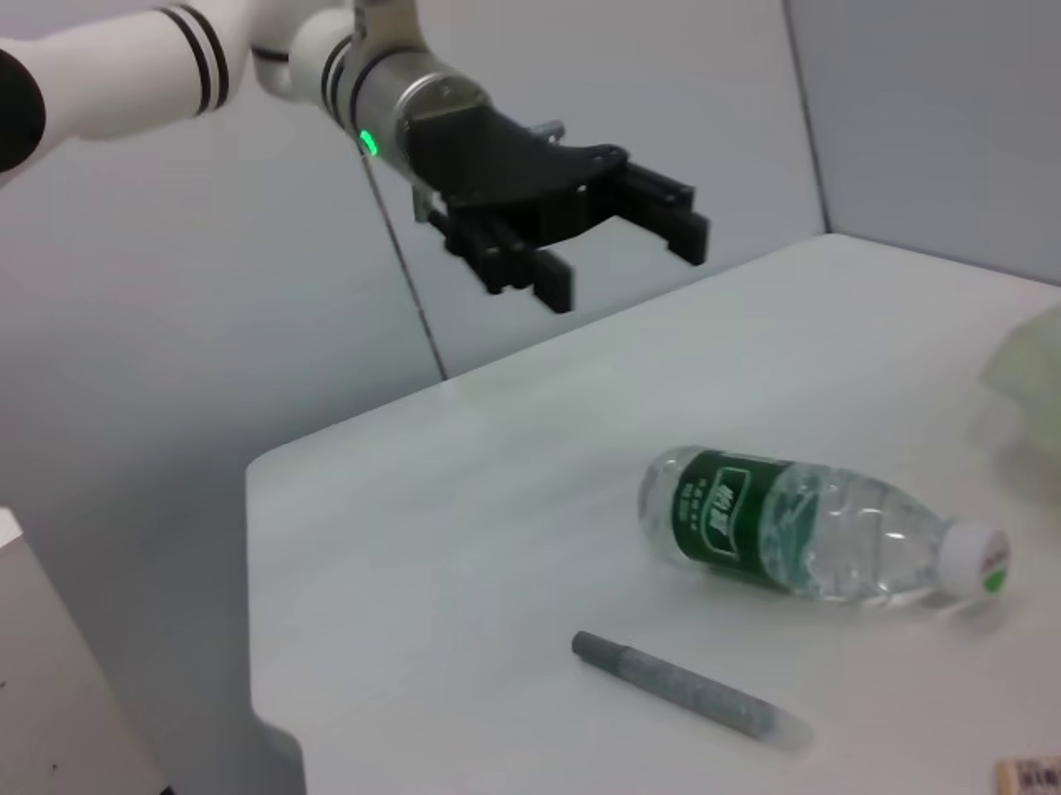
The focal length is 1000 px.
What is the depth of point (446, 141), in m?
0.459
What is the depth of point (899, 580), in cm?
45.2
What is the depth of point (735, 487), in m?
0.481
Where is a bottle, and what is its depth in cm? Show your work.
Location: (816, 530)
Opposite edges: (639, 502), (1007, 563)
Size in pixels = √((1007 − 639)² + (563 − 502)²) = 373 px
Physical size ≈ 17.9 cm
Depth = focal length × physical size / size in pixels = 1000 × 17.9 / 373 = 48.0 cm
